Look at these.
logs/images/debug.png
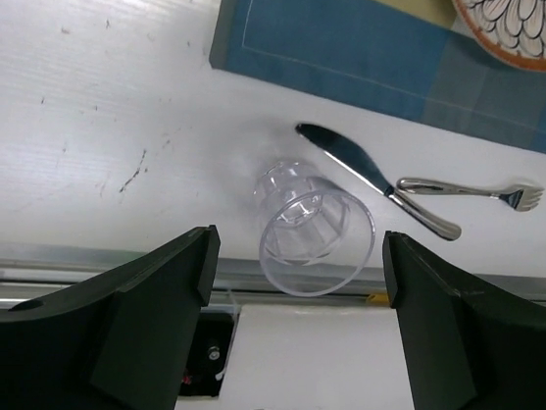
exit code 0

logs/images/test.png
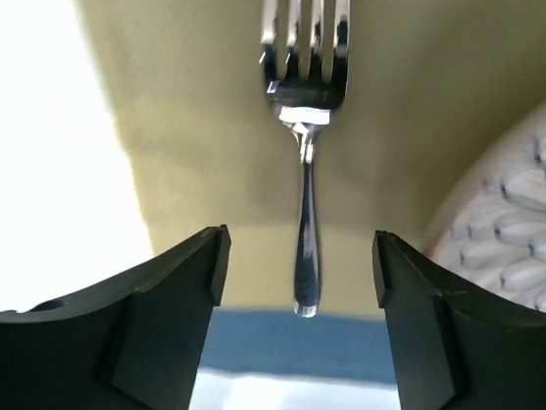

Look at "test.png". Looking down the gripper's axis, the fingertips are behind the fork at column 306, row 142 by 0.03 meters.
